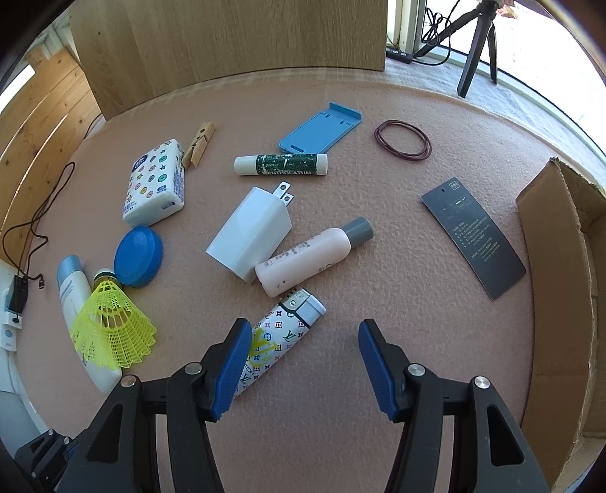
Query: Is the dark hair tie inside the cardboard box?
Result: No, it isn't.
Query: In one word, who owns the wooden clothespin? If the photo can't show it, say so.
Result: Unknown
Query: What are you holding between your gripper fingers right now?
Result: I'm not holding anything; the space between my fingers is empty.
Query: Is the distance from the camera to the point at <252, 116> greater than the distance to the point at <298, 253>? Return a boolean.
Result: True
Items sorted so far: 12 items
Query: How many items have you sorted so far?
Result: I have sorted 12 items so far.
